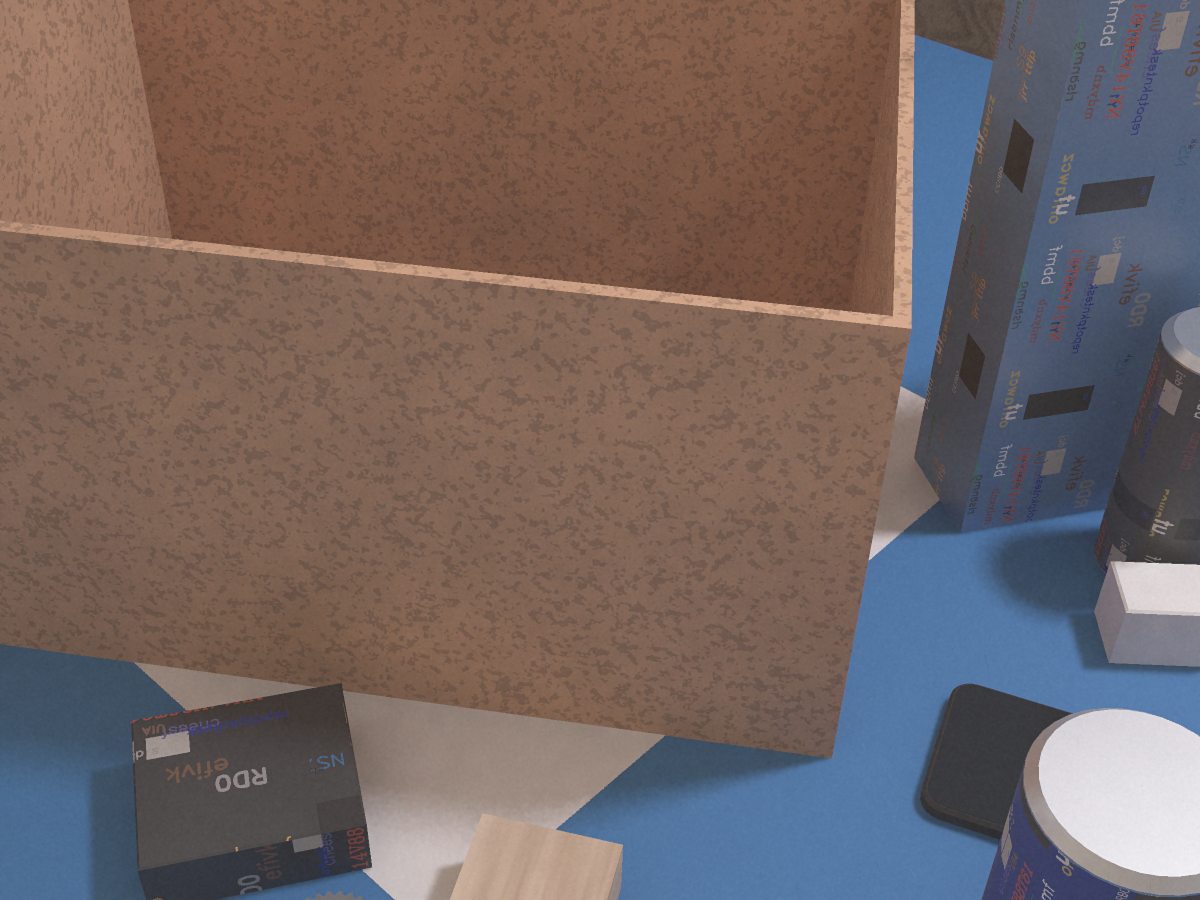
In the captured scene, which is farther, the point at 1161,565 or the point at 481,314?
the point at 1161,565

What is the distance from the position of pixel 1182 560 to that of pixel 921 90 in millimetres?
503

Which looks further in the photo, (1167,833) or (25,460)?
(25,460)

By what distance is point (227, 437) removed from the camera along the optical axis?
0.583 meters

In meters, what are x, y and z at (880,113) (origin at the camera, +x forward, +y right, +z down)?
(0.763, 0.137, -0.165)

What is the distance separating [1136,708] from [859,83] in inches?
12.79

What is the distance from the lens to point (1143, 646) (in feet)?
2.234

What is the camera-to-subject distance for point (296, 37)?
801 mm

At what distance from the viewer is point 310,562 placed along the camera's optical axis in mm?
620

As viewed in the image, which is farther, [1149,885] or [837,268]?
[837,268]

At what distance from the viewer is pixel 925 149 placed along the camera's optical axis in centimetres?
103.4

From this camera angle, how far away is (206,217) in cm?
88.3

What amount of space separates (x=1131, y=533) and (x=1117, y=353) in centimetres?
8.1

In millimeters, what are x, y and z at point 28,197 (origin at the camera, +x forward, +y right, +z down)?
(723, -265, -117)

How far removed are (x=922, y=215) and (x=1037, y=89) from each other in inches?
13.94

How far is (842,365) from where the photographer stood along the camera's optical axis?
518 mm

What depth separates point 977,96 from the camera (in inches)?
43.02

